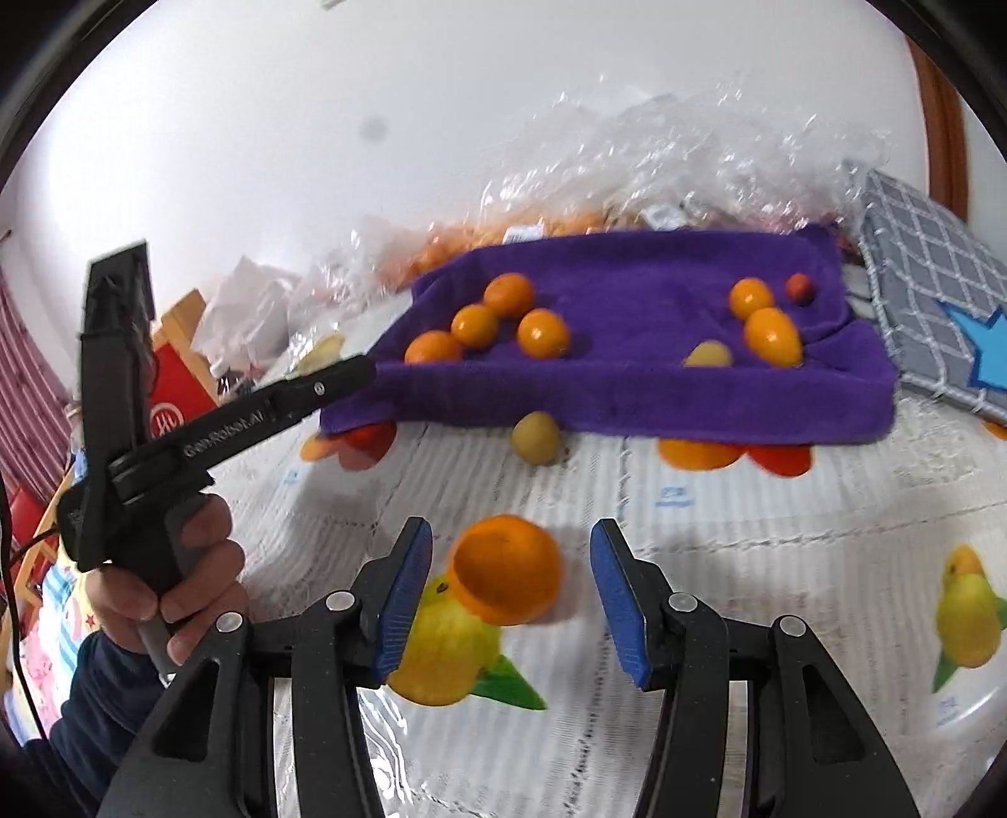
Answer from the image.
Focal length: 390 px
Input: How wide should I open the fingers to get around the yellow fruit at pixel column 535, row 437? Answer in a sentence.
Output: The yellow fruit at pixel column 535, row 437 is roughly 2.6 centimetres across.
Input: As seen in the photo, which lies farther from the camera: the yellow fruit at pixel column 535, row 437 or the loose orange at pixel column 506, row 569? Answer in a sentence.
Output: Of the yellow fruit at pixel column 535, row 437 and the loose orange at pixel column 506, row 569, the camera is farther from the yellow fruit.
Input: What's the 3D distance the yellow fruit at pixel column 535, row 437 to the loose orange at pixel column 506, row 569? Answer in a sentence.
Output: The distance separating the yellow fruit at pixel column 535, row 437 and the loose orange at pixel column 506, row 569 is roughly 7.6 centimetres.
